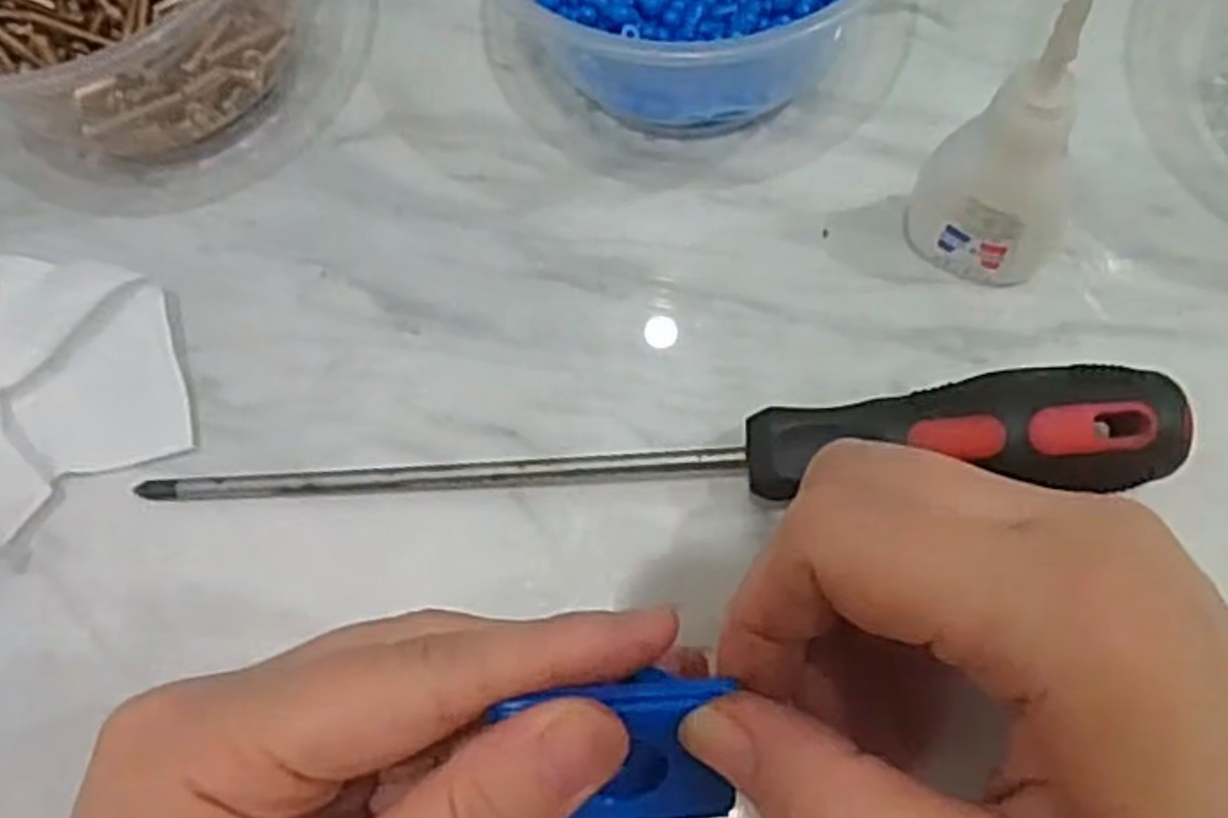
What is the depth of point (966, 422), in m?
0.220
